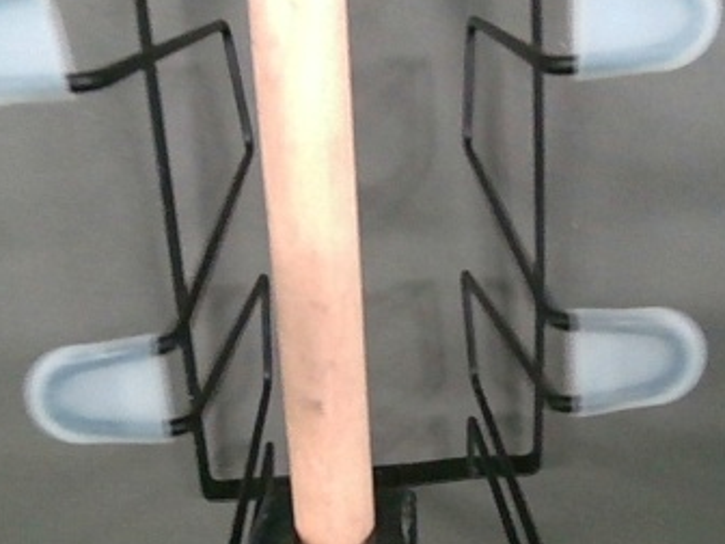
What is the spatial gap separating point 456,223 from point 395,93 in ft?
0.178

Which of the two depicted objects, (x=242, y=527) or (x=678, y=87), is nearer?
(x=678, y=87)

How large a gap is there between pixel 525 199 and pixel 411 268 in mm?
51

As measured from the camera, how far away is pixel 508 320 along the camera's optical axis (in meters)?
0.329

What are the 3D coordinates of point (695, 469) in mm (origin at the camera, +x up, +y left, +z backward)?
(-82, -139, -343)

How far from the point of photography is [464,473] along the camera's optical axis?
0.343m

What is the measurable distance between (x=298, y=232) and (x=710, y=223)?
0.247 m

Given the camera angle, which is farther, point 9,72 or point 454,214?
point 454,214

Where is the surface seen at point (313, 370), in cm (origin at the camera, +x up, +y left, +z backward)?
(-1.5, 0.7, -13.0)

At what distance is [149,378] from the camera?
15.4cm

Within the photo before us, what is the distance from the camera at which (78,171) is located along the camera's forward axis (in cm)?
31.7

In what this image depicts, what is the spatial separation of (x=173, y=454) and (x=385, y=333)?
3.89 inches

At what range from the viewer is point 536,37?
11.64 inches

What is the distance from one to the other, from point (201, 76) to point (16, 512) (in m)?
0.192

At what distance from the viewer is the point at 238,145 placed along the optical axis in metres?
0.315

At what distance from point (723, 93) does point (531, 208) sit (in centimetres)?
8.5

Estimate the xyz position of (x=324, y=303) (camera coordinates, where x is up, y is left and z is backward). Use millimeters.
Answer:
(-5, 6, -126)

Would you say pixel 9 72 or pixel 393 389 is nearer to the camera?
pixel 9 72

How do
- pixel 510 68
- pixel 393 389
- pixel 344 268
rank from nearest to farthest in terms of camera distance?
pixel 344 268, pixel 510 68, pixel 393 389

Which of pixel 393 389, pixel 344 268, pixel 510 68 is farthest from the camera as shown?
pixel 393 389

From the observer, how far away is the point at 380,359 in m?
0.332

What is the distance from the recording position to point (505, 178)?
1.040ft

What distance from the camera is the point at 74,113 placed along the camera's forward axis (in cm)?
31.2
